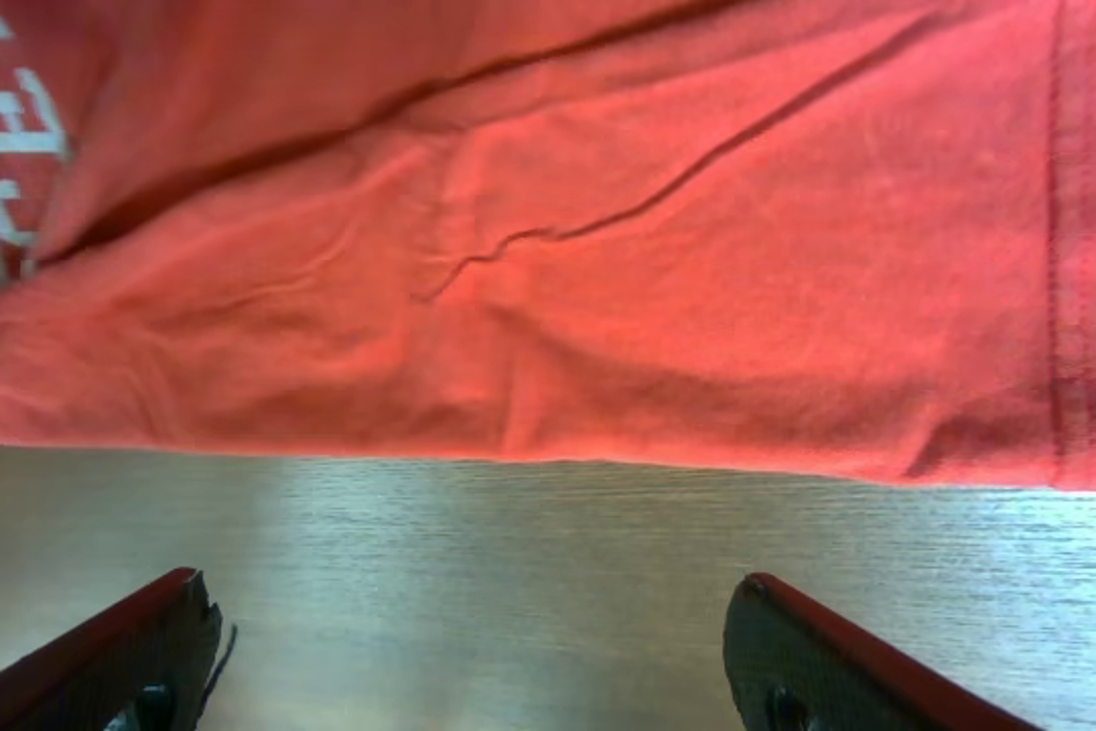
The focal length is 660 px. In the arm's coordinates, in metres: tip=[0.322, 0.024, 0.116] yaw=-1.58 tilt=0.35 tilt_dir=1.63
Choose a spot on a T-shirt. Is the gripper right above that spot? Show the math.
T-shirt: at (670, 232)
Going straight down, the gripper lands at: (613, 307)
Gap right in the image ≈ 0.013 m
Gap up in the image ≈ 0.025 m
Image right, in the arm's axes = (cos(yaw), sin(yaw)) = (cos(-1.58), sin(-1.58)) = (-0.009, -1.000)
Image up, in the arm's axes = (-sin(yaw), cos(yaw)) = (1.000, -0.009)
Move = gap right × image right + gap up × image up = 0.013 × (-0.009, -1.000) + 0.025 × (1.000, -0.009) = (0.025, -0.013) m
Target = tip + move = (0.322, 0.024) + (0.025, -0.013) = (0.347, 0.011) m
Length of the move = √(0.025² + (-0.013)²) = 0.028 m
Lined up (within 0.02 m)? 0.028 ≥ 0.02, so no
